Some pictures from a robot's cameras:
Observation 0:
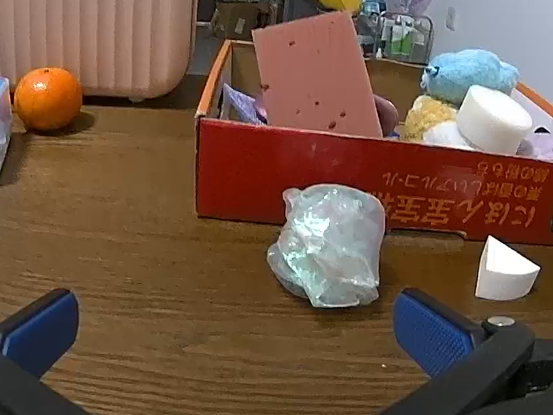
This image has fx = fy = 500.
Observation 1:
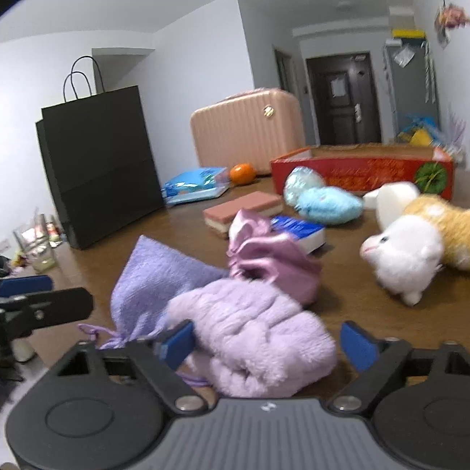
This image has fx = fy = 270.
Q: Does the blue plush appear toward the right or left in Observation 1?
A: right
